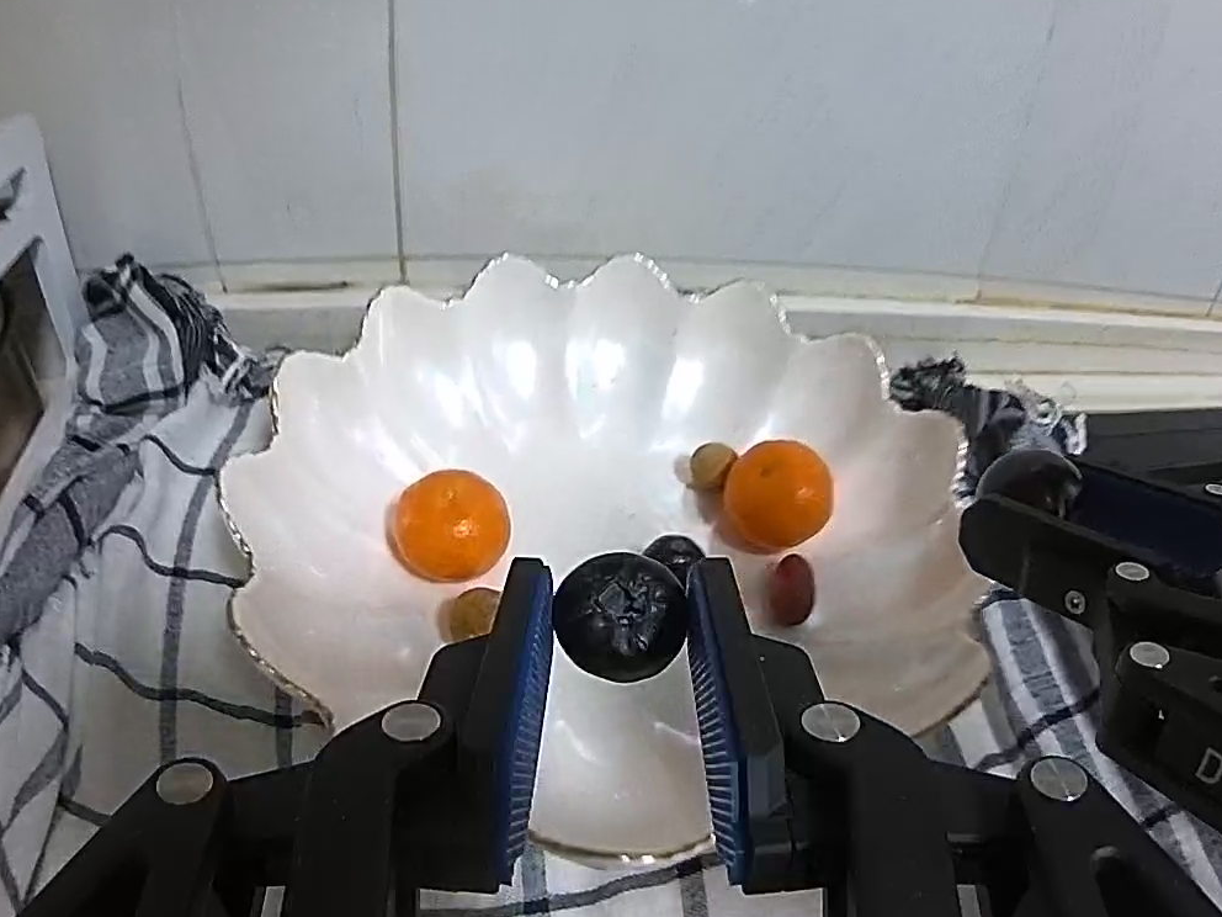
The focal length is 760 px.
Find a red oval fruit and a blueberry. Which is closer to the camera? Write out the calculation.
Red oval fruit: pixel (791, 588), depth ≈ 28.6 cm
Blueberry: pixel (619, 616), depth ≈ 11.7 cm
Compare the depths: 11.7 < 28.6
Closer to the camera: blueberry
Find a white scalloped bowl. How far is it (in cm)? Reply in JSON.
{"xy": [431, 339], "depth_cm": 33.7}
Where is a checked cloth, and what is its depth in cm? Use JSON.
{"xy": [12, 660], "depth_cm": 21.8}
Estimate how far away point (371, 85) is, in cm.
32.1
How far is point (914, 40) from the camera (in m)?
0.33
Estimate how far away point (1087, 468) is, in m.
0.16
